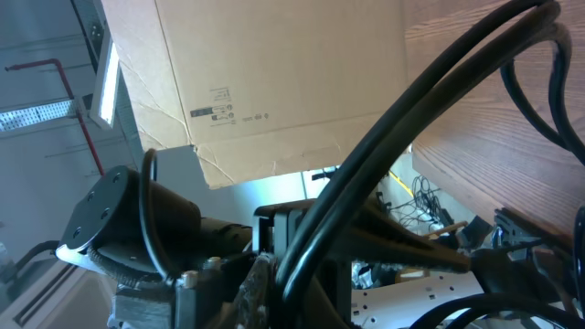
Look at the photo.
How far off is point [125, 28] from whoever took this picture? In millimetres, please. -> 792mm
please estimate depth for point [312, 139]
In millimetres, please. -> 933mm
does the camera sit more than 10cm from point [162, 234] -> yes
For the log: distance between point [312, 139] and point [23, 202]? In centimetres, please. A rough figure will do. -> 384cm
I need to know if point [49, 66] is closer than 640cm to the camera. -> yes
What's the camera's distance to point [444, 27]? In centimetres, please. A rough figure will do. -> 64cm
